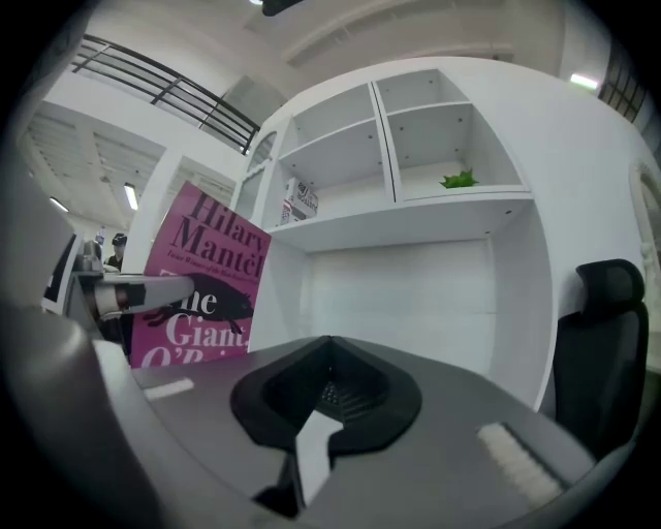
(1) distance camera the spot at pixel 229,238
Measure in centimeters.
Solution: about 19.6cm
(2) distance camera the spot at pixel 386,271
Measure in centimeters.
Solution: about 52.5cm
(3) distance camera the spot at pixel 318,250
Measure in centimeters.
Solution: about 64.8cm
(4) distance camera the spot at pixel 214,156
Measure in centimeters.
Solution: about 139.4cm
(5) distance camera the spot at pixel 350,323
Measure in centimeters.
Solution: about 55.5cm
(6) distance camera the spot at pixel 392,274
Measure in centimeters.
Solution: about 51.3cm
